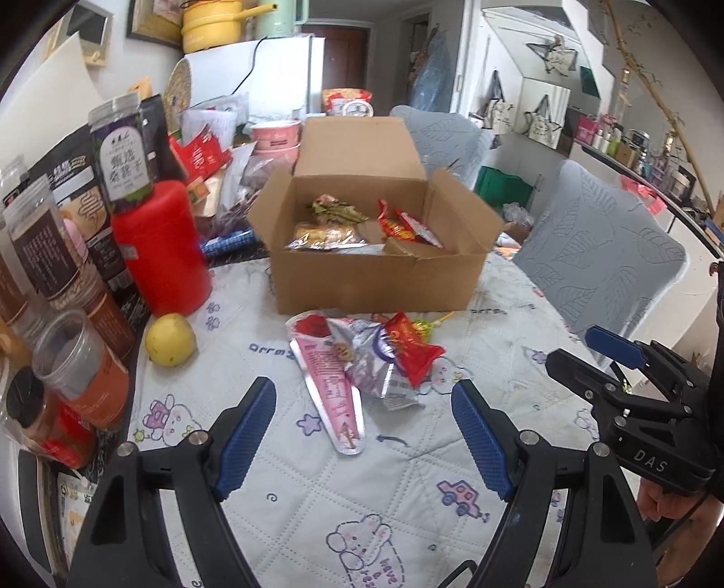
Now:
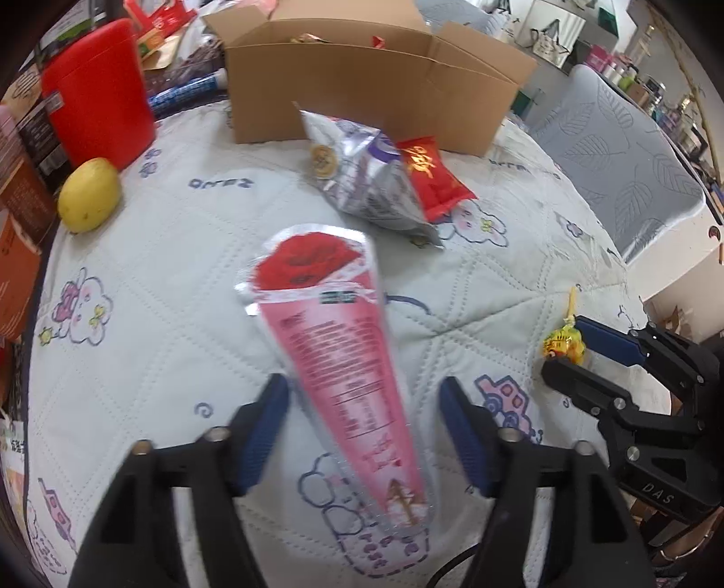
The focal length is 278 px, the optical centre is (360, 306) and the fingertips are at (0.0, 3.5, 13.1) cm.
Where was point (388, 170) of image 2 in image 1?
[387, 367]
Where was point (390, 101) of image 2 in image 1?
[388, 288]
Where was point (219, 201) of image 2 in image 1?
[274, 367]
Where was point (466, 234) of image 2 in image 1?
[440, 388]
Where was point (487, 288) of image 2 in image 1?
[449, 426]
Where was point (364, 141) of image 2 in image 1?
[370, 335]
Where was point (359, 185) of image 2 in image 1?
[368, 374]
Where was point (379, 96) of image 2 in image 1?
[381, 287]
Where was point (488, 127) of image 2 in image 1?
[467, 289]
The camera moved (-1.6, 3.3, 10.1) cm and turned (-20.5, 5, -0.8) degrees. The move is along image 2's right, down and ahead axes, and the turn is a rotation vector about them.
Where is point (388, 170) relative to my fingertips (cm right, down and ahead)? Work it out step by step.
Match in image 1: (387, 367)
Lens distortion: too large to triangulate
Depth: about 12.8 cm
Right of the camera: about 1.4 cm
Down from the camera: about -6.8 cm
From the fingertips = (right, down, depth) - fingertips = (1.4, -6.8, 12.8) - (0.0, 3.5, 13.1) = (1.4, -10.3, -0.3) cm
Is that point where the fingertips would close? no
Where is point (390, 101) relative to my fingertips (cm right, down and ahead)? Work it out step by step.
Match in image 1: (388, 288)
Lens distortion: too large to triangulate
Depth: about 16.6 cm
Right of the camera: about 2.2 cm
Down from the camera: about -15.3 cm
From the fingertips = (right, down, depth) - fingertips = (2.2, -15.3, 16.6) - (0.0, 3.5, 13.1) = (2.2, -18.8, 3.5) cm
Is that point where the fingertips would close? no
